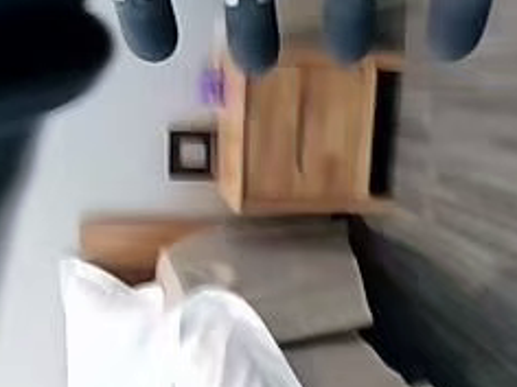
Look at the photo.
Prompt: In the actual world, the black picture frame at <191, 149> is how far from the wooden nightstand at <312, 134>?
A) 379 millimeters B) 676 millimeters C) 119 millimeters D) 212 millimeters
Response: A

